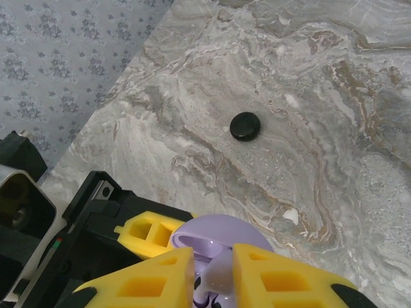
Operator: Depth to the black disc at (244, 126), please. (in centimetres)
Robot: 41.0 centimetres.
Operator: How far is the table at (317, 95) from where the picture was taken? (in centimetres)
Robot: 39.7 centimetres.
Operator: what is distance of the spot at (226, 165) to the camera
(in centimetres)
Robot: 41.9 centimetres.
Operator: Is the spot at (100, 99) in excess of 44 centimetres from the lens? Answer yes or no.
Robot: Yes.
